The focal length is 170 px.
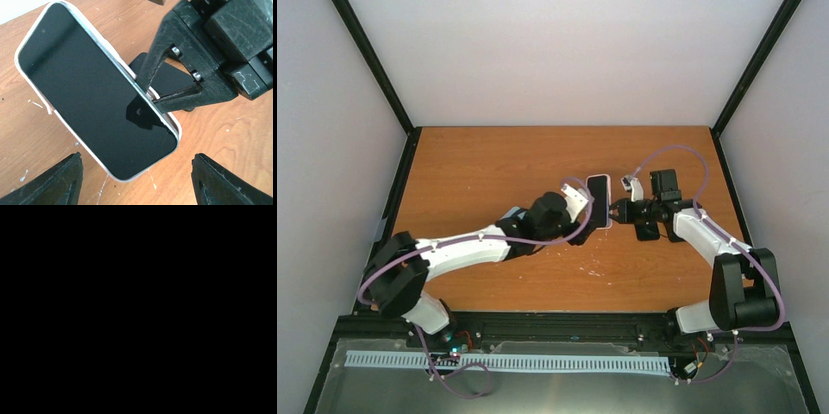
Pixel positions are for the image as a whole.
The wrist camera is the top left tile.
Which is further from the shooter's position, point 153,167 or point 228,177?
point 153,167

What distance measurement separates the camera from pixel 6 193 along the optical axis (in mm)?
215

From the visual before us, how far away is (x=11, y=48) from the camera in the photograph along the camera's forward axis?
0.362m

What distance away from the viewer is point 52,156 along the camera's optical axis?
24.1 cm

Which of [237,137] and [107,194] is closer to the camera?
[107,194]

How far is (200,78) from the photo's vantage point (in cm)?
10.6

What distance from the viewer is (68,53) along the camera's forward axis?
0.134 meters

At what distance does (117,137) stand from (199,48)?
0.091 meters

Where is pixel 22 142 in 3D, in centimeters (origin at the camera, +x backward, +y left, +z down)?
(-25.1, 17.2, 6.1)

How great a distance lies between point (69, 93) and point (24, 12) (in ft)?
1.451

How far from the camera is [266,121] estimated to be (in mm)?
274

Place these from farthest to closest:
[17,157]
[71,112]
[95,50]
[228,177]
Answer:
[17,157] > [71,112] > [95,50] > [228,177]

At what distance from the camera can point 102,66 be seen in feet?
0.420

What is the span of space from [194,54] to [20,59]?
14.7cm

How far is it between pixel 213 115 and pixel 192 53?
20.9 centimetres

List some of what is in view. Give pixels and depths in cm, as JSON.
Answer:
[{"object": "phone", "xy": [92, 89], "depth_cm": 13.6}]

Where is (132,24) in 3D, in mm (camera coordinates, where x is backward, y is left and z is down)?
(-415, 6, -197)

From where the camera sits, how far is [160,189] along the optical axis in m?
0.220
